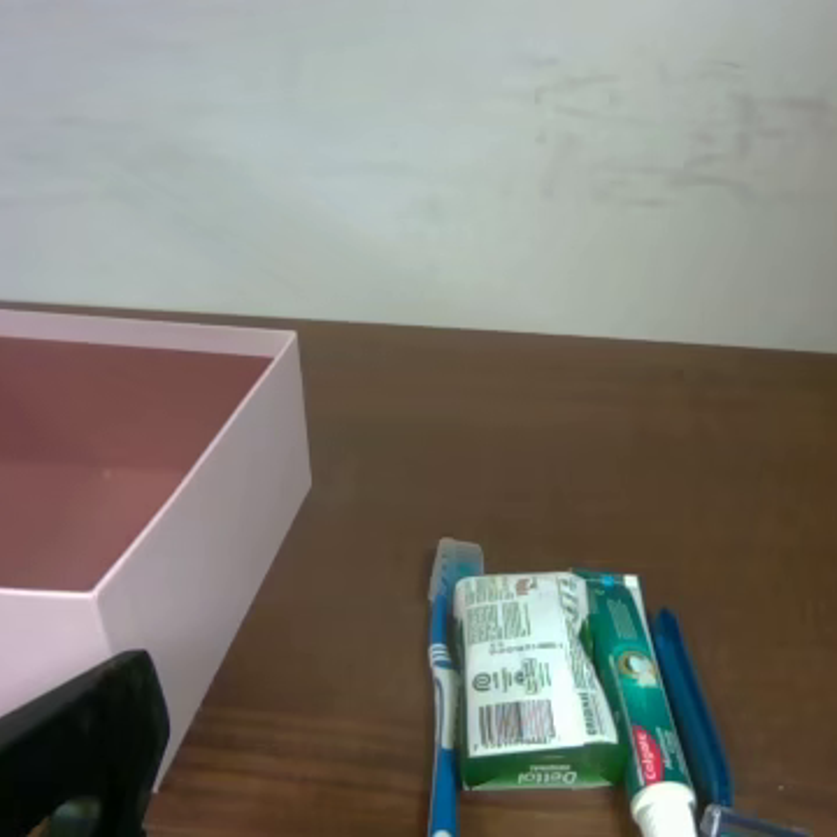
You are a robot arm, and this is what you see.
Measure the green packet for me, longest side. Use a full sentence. The span of the green packet along its longest direction is 84mm.
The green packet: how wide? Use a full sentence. The width of the green packet is 49mm.
